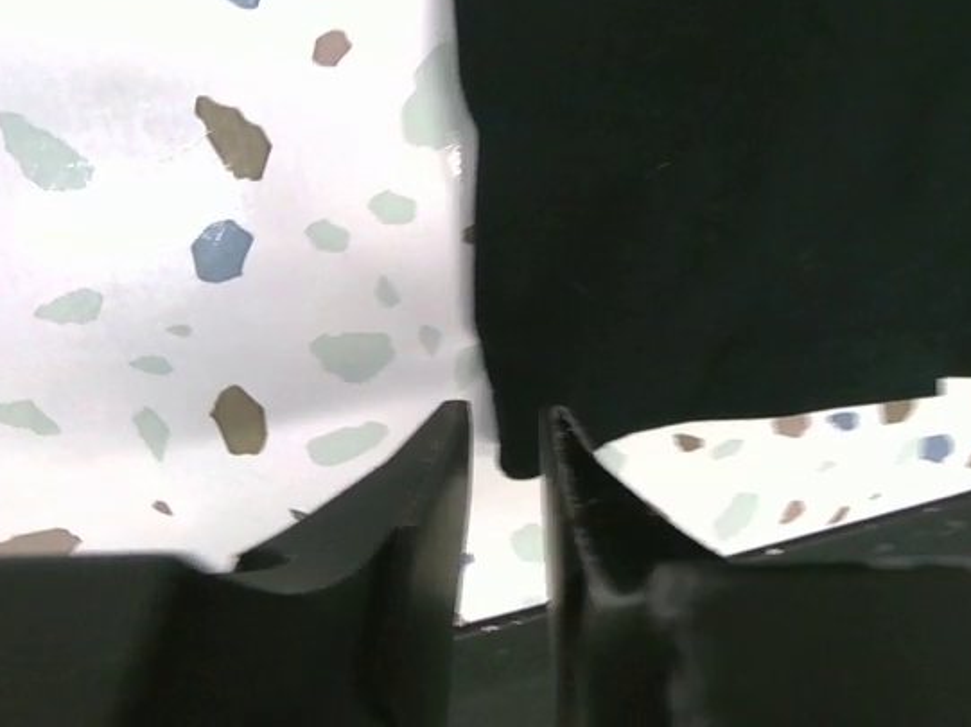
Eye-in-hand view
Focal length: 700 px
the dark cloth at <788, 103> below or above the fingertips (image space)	above
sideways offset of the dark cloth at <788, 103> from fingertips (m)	right 0.070
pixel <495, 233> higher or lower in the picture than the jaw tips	higher
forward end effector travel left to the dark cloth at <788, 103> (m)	0.071
